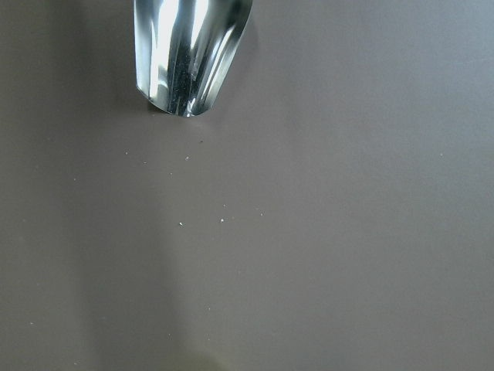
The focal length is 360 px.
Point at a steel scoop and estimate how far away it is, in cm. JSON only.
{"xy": [187, 39], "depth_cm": 30.8}
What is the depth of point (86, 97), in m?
0.330
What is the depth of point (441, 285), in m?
0.355
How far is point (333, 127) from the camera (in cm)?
34.1
